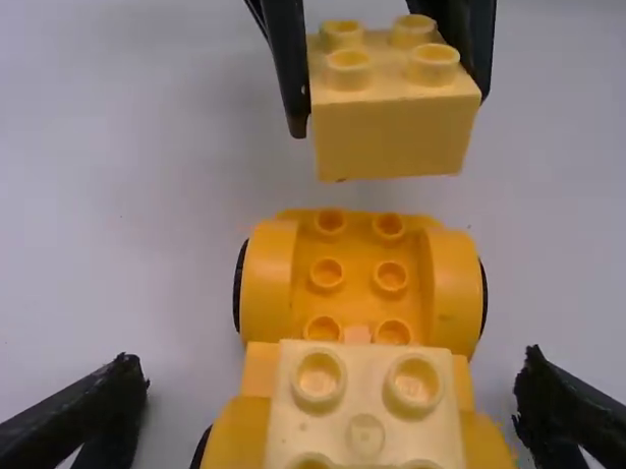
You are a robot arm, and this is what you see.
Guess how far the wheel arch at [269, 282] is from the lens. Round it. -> About 9 cm.
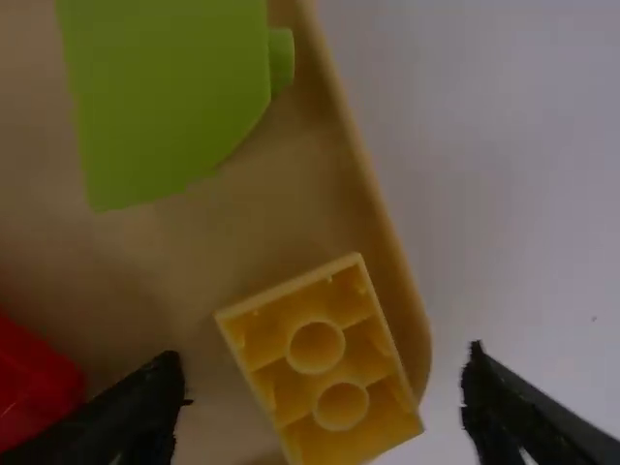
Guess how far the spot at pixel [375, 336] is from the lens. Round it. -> About 9 cm.
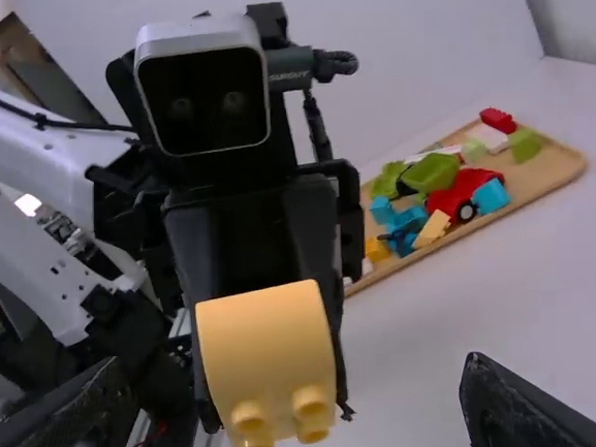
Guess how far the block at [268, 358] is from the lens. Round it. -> About 10 cm.
